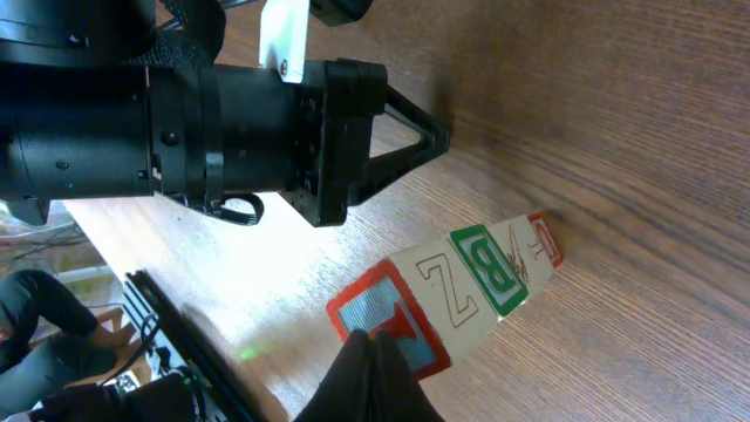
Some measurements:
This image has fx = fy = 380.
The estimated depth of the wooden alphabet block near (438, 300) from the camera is 10.8 centimetres.
